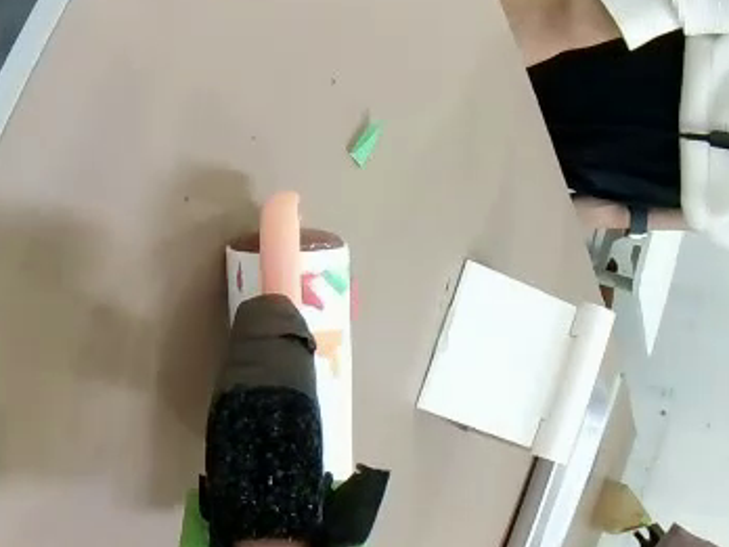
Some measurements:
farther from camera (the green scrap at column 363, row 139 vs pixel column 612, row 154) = pixel column 612, row 154
